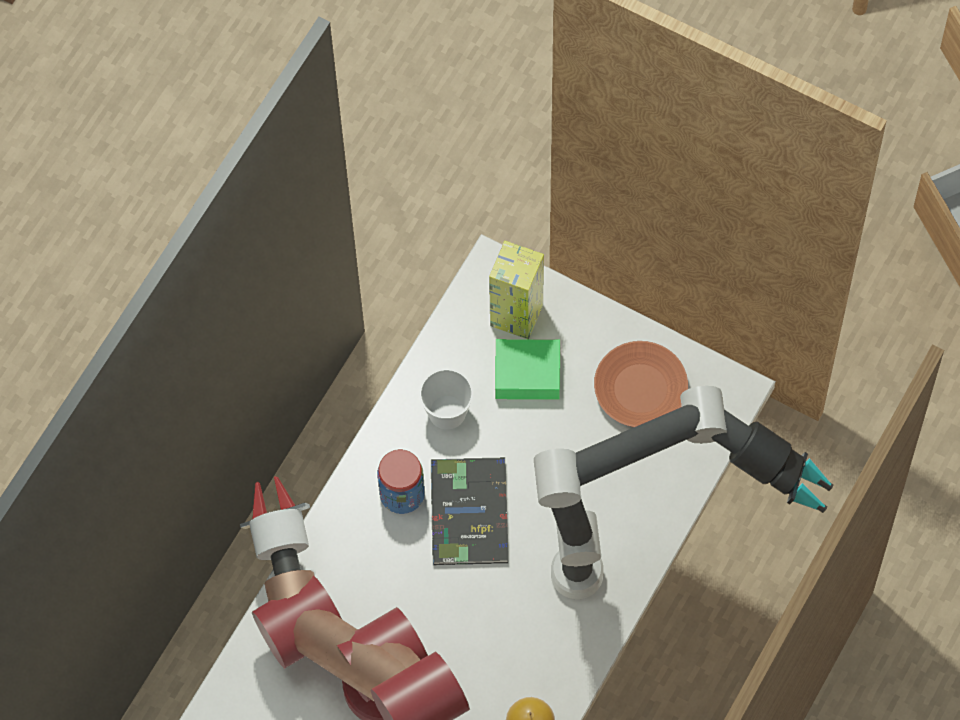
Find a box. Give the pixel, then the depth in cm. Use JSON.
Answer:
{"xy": [516, 289], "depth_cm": 505.2}

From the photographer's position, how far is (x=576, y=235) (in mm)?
5757

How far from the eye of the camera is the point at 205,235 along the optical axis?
4857 mm

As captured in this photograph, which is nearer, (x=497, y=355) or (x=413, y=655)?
(x=413, y=655)

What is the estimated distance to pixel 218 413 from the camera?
17.586 feet

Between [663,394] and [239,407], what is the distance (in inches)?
29.60

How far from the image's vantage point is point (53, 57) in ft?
20.403

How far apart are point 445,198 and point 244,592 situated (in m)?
0.852

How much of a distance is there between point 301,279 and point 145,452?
0.499m

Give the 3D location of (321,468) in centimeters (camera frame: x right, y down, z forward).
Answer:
(-28.5, 19.5, 587.7)

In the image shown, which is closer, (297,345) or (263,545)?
(263,545)

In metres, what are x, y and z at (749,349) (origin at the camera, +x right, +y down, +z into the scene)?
(0.478, -0.019, 5.788)

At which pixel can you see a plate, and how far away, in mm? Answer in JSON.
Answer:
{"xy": [639, 382], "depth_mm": 5175}

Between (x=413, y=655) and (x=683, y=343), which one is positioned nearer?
(x=413, y=655)

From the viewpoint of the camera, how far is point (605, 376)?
5169mm

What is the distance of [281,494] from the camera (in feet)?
16.331

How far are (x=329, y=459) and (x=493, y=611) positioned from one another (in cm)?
92.6

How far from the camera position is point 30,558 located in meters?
4.814

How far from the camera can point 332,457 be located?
19.308 ft
